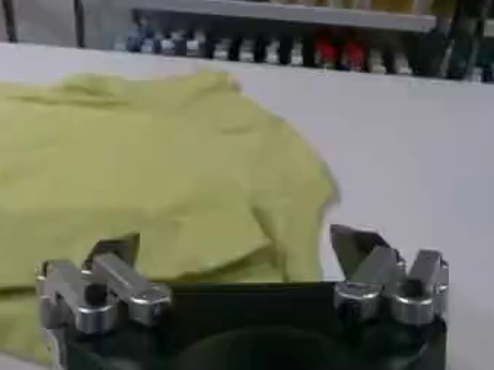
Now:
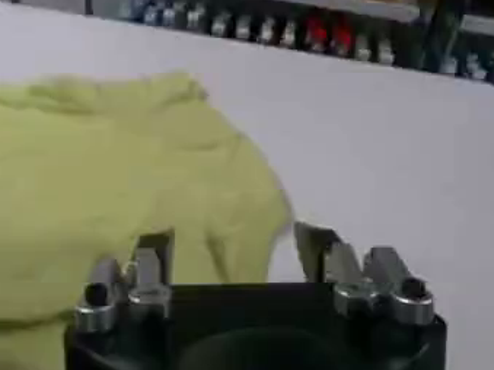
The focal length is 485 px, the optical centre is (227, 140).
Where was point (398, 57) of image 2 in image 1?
[417, 71]
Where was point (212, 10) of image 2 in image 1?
[212, 37]
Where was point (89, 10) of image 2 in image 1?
[82, 46]
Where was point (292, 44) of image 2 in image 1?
[301, 64]
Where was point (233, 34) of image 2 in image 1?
[237, 58]
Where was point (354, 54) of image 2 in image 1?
[370, 70]
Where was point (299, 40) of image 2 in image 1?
[308, 60]
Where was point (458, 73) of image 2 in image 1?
[485, 82]
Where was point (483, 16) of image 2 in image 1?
out of view
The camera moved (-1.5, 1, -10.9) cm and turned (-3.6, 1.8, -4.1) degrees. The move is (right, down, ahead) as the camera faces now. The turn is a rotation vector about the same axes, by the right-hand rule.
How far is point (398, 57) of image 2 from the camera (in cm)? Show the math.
In image 1: (417, 71)
Lens distortion: small
Without the rotation = (417, 71) rotated by (3.6, -1.8, 4.1) degrees = (407, 54)
Parallax in x = 407 − 398 = 9 px, too small to triangulate
Depth ≈ 148.1 cm
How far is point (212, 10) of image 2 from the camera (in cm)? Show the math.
In image 1: (212, 37)
Lens distortion: small
Without the rotation = (212, 37) rotated by (3.6, -1.8, 4.1) degrees = (205, 3)
Parallax in x = 205 − 212 = -7 px, too small to triangulate
Depth ≈ 154.7 cm
